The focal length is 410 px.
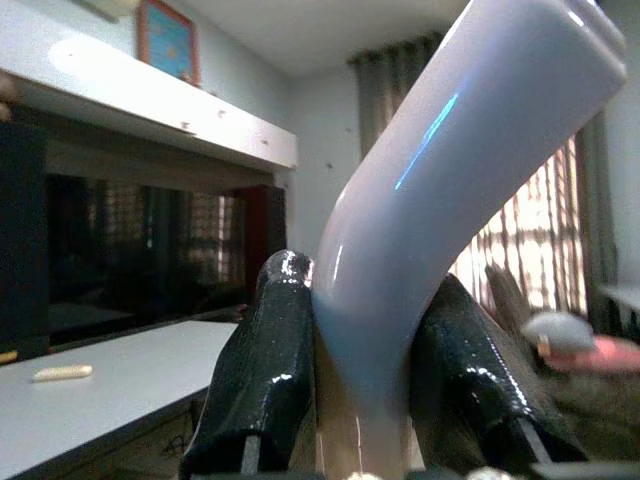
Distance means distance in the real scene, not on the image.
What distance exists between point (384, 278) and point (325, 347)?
0.059ft

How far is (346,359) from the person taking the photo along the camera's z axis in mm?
71

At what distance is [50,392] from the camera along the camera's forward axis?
34.72 inches

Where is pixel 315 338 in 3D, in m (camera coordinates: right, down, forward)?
(-0.001, 0.018, 0.073)

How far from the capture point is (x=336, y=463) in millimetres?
78

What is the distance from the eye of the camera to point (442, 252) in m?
0.066

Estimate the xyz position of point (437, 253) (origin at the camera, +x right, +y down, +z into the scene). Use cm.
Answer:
(1.9, 0.3, 6.6)

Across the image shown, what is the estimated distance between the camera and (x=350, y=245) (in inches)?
2.72

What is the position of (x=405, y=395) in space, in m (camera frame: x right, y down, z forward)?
(0.015, 0.028, 0.071)

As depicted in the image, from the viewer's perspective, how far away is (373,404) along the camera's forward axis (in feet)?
0.237

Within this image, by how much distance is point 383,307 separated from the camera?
0.066 metres

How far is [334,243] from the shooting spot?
2.86 inches

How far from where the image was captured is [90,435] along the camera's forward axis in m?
0.693

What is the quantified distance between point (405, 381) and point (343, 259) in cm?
2.4

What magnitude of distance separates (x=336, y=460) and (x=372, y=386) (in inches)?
0.76

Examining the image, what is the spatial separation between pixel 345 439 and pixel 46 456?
0.764 meters
